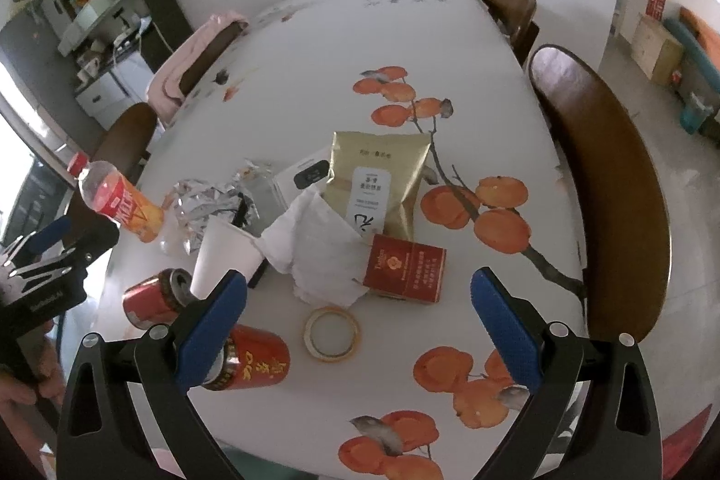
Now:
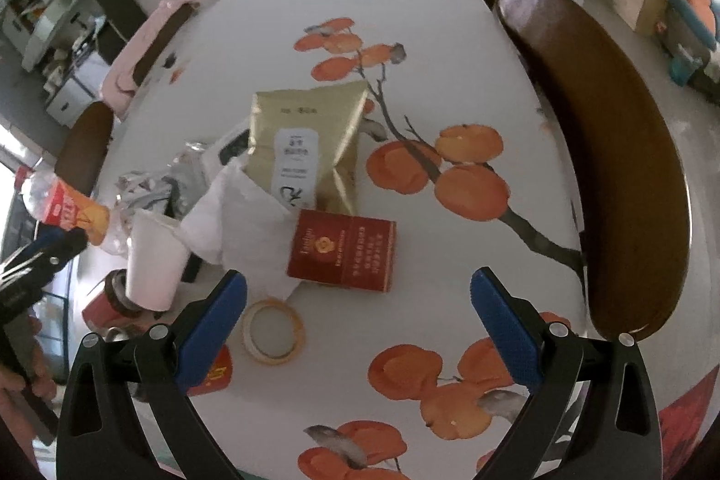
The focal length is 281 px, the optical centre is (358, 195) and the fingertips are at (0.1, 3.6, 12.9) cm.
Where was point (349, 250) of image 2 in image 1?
[411, 268]
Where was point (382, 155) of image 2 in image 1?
[433, 197]
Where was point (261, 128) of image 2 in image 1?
[340, 163]
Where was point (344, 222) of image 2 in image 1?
[408, 247]
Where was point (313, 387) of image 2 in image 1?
[364, 381]
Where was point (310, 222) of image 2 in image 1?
[383, 245]
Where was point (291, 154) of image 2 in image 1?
[366, 188]
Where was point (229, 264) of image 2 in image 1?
[298, 274]
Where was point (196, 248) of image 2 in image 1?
[270, 258]
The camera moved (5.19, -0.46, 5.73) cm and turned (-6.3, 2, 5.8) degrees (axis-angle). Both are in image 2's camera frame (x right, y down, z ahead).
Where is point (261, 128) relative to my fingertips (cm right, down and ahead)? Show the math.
In image 1: (340, 163)
Lens distortion: too large to triangulate
Estimated depth ≈ 23.5 cm
Right of the camera ≈ -8.6 cm
Down from the camera ≈ -6.0 cm
Offset = (right, down, depth) - fingertips = (-8.6, -6.0, 23.5) - (0.1, 3.6, 12.9) = (-8.7, -9.6, 10.6) cm
Between the fingers? no
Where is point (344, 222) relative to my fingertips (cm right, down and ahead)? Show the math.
In image 1: (408, 247)
Lens distortion: small
Without the rotation = (408, 247) rotated by (6.3, -2, -5.8) degrees = (401, 211)
Parallax in x = 401 - 344 = 57 px
Pixels from centre = 401 - 358 = 43 px
Depth = (focal length · move right - pixels from centre · move ahead) / parallax = (281 · 5.19 - 43 · 5.73) / 57 = (1458.39 - 246.39) / 57 = 1212 / 57 = 21.3 cm
Right of the camera = (x - centre x) · depth / focal length = (344 - 358) · 21.3 / 281 = -1.1 cm
Down from the camera = (y - centre y) · depth / focal length = (222 - 195) · 21.3 / 281 = 2.0 cm
Offset = (right, down, depth) - fingertips = (-1.1, 2.0, 21.3) - (0.1, 3.6, 12.9) = (-1.2, -1.6, 8.4) cm
Between the fingers? no
